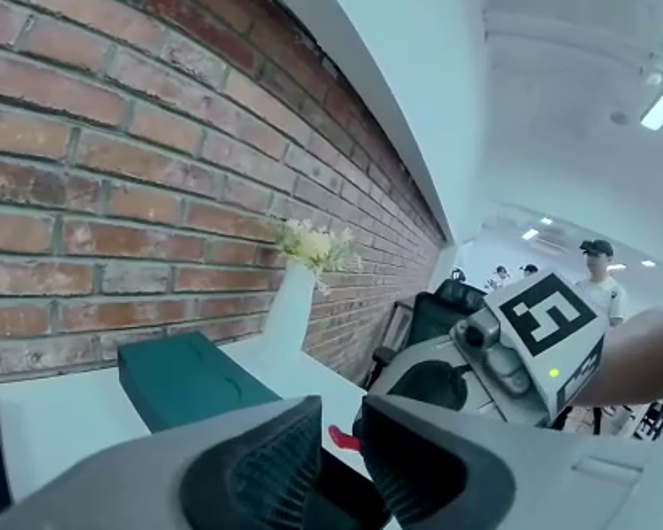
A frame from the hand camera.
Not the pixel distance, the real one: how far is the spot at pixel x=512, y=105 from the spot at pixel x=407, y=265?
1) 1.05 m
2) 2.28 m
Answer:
2
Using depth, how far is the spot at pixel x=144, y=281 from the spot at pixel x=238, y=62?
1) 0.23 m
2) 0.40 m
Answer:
2
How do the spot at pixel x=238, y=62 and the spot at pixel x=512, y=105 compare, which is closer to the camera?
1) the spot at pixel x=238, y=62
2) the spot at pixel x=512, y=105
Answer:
1
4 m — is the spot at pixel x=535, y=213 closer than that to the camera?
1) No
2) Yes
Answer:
2
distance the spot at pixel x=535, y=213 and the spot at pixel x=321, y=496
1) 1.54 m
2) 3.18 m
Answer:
2
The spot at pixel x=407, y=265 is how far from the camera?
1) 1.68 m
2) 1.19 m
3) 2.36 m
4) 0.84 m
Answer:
1
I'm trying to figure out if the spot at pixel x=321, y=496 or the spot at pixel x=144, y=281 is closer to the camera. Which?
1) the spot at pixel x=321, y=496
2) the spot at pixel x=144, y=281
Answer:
1
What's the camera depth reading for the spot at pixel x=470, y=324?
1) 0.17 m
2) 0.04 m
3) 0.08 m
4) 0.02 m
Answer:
1
